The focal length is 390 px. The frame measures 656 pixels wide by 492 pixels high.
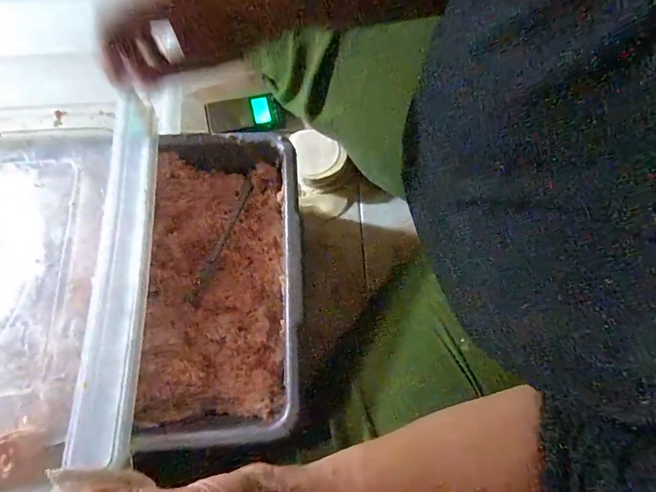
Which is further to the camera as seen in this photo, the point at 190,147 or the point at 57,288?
the point at 190,147

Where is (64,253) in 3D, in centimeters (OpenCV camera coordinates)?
(-23.7, 0.6, 35.0)

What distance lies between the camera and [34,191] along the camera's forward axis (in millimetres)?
370

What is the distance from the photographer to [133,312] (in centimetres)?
34.7

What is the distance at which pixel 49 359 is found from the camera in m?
0.321

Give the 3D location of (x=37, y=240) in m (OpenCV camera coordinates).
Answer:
(-0.263, -0.005, 0.351)

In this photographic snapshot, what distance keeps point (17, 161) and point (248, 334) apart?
286 mm

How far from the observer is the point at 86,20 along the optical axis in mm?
723

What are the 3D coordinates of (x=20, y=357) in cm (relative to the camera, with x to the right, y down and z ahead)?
(-25.4, 9.1, 32.1)

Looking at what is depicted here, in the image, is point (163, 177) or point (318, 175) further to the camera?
point (318, 175)

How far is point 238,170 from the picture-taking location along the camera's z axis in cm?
44.8

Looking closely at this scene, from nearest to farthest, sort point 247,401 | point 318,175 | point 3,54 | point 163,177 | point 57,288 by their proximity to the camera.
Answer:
point 57,288
point 247,401
point 163,177
point 318,175
point 3,54

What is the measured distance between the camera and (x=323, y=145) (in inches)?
20.73

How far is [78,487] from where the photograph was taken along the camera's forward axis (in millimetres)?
206

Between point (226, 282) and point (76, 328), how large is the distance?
0.524ft

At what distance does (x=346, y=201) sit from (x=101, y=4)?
610 mm

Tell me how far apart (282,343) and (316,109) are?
296 mm

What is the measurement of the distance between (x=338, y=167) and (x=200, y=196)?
182 millimetres

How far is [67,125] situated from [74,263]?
15.6 cm

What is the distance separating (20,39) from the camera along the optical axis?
2.299 feet

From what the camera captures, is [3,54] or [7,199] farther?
[3,54]

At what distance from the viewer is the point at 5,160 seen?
38.5 centimetres

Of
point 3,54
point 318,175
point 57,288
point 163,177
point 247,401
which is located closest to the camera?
point 57,288
